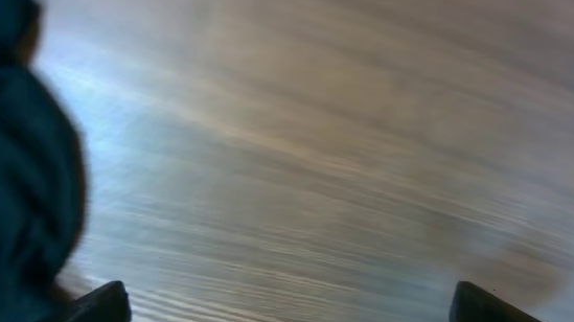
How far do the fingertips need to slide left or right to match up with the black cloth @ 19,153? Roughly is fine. Close to 7 inches to the left.
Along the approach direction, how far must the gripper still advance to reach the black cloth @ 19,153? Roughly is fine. 5 inches from the fingertips.
